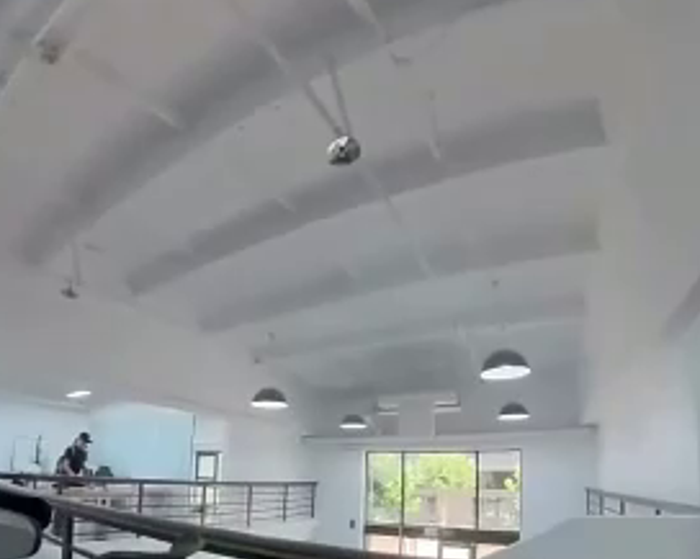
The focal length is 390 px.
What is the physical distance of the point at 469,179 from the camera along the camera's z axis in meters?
3.669

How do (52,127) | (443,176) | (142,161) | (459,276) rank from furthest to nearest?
(459,276) > (443,176) > (142,161) > (52,127)

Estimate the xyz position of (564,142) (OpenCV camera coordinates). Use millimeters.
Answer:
(1718, -1145, 3185)

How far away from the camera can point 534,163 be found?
348.0 centimetres

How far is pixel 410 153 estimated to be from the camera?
11.376 ft

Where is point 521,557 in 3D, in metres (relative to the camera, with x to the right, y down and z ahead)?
(1.008, 1.383, 1.721)

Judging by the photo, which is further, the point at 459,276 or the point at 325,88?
the point at 459,276

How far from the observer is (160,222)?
3914 millimetres

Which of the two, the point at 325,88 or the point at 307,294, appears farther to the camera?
the point at 307,294

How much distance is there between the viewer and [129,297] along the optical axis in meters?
4.795

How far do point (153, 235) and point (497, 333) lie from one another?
15.717ft

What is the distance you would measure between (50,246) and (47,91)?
2080 millimetres

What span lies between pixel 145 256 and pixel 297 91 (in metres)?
2.970

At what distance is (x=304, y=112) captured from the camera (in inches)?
116.25

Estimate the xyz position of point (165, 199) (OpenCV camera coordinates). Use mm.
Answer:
(-1718, -851, 3601)

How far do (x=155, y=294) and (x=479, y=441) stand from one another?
212.71 inches

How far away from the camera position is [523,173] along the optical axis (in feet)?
11.809

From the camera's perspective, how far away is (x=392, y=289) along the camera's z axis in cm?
505.1

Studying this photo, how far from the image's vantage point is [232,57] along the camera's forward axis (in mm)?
2452

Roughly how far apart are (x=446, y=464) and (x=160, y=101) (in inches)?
236.97

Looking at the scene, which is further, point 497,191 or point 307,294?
point 307,294

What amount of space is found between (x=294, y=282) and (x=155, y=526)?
4238mm

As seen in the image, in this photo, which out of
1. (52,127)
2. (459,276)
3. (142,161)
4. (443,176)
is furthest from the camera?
(459,276)
